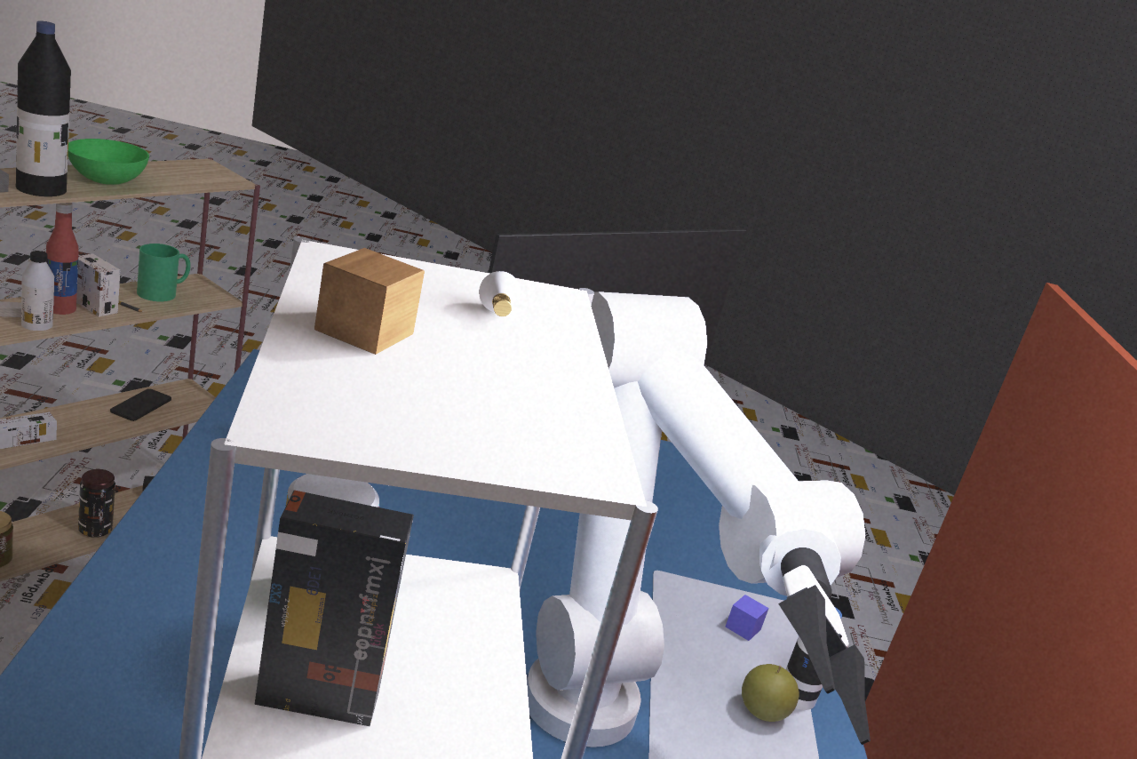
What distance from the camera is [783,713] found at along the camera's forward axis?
138.0 cm

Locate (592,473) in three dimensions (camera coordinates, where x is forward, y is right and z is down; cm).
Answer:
(66.3, 1.4, 5.6)

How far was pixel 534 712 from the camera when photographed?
131.0 cm

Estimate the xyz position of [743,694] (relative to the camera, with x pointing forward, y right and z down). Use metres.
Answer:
(1.403, 0.219, 0.396)

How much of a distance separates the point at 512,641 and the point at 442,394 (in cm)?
33.5

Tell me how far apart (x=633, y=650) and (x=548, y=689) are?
0.123 m

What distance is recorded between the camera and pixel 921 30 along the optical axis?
3.579 meters

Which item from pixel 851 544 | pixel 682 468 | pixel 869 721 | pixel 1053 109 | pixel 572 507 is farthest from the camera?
pixel 1053 109

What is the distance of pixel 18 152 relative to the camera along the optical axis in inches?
81.42

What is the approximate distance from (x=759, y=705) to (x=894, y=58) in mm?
2823

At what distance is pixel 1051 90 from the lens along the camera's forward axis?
11.039ft

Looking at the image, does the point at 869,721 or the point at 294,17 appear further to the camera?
the point at 294,17

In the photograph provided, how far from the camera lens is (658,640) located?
50.73 inches

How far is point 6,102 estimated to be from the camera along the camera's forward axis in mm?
5353

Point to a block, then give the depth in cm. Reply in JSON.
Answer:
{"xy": [369, 299], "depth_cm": 72.9}

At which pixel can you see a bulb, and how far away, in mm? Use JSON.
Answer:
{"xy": [499, 292], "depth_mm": 831}

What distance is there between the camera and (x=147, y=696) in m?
1.216

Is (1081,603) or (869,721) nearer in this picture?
(1081,603)

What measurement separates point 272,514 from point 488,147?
13.234ft
